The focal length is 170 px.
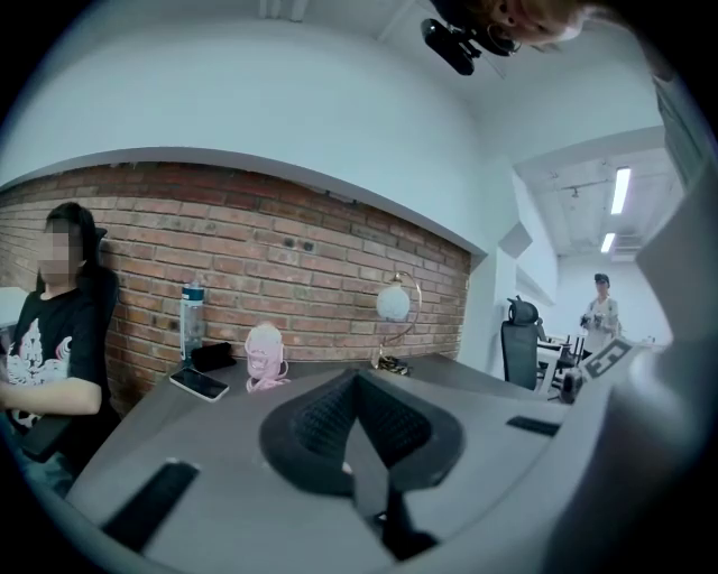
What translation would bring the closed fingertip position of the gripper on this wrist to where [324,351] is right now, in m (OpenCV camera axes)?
(-0.139, 0.205, 0.534)

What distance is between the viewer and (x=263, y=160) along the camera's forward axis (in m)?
0.417

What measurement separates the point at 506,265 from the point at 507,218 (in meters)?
0.325

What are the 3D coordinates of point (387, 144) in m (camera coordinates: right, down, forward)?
(0.125, -0.600, 0.583)

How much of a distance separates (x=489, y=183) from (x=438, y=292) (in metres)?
0.896

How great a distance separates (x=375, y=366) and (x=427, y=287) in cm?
50.4

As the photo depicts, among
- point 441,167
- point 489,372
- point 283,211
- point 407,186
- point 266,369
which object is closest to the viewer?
point 266,369

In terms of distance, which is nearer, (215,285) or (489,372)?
(215,285)

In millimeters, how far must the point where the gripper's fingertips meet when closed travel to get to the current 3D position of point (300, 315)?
543

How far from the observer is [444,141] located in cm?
75.3

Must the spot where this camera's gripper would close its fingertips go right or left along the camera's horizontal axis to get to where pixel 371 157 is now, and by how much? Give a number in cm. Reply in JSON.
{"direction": "right", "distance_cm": 4.6}

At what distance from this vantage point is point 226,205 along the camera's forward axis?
47.5cm

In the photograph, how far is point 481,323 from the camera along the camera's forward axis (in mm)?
919

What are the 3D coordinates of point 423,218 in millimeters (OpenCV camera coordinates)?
(286, -300, 683)

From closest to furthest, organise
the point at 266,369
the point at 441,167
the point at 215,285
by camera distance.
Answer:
the point at 266,369 < the point at 215,285 < the point at 441,167

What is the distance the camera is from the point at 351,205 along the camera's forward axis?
0.675m

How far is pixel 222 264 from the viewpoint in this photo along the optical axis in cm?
48.4

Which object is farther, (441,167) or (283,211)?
(441,167)

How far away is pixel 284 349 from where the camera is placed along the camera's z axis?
577 mm

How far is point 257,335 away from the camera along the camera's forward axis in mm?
421

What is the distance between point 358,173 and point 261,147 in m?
0.331

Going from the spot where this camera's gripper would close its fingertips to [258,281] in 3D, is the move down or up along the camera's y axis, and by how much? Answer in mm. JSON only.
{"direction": "up", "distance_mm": 70}

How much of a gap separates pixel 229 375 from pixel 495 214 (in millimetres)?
1545

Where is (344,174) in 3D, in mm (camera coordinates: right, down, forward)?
(-43, -382, 513)

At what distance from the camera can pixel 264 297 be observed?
21.58 inches

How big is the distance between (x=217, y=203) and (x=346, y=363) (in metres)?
0.778

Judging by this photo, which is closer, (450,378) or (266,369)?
(266,369)
